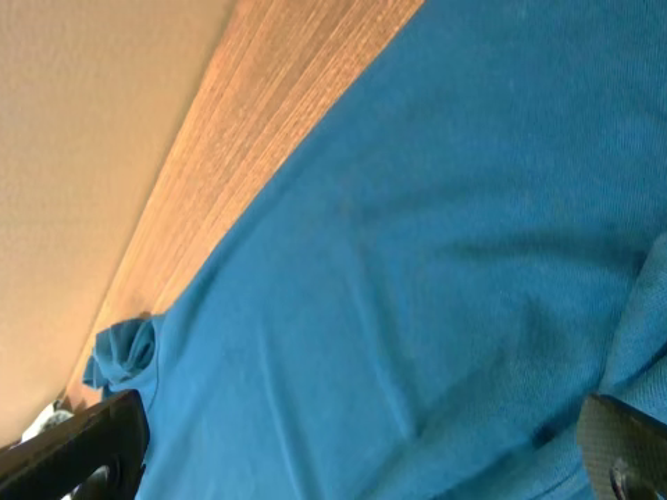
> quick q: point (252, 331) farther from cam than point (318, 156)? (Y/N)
Y.
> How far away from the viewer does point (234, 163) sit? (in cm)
37.3 centimetres from the camera.
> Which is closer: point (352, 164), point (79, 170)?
Point (352, 164), it seems.
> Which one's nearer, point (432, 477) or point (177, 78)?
Point (432, 477), I think.
